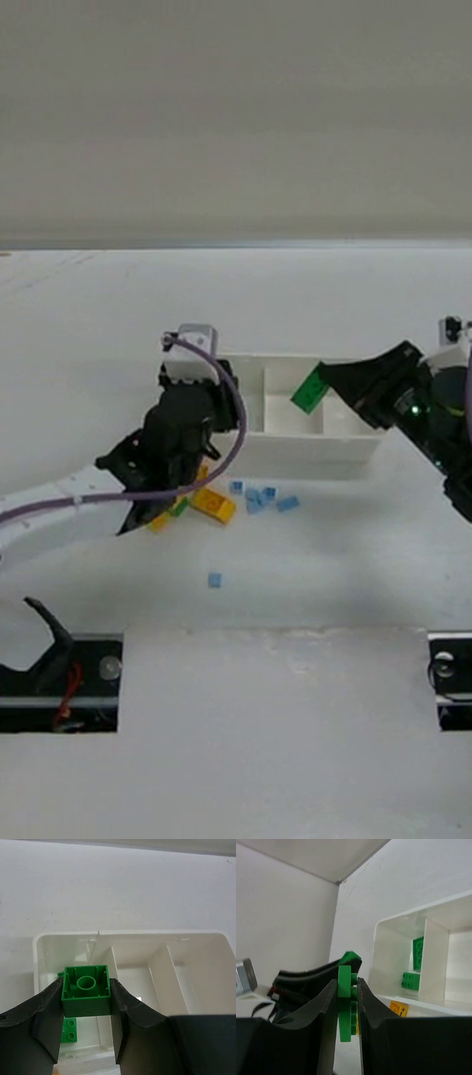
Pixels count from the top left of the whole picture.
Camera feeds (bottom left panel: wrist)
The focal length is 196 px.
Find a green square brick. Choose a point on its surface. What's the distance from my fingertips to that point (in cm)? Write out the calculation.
Where the fingertips would meet: pixel (90, 982), depth ≈ 14.9 cm
Green square brick: pixel (86, 1004), depth ≈ 12.3 cm
Ahead = object depth − fingertip depth = 12.3 − 14.9 = -2.6 cm
Right of the fingertips ≈ -0.2 cm
Down from the fingertips ≈ 1.0 cm
Total distance = √(ahead² + right² + down²) = √((-2.6)² + (-0.2)² + 1.0²) = 2.8 cm
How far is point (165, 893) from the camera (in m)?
0.440
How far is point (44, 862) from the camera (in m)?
0.402
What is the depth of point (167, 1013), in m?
0.293
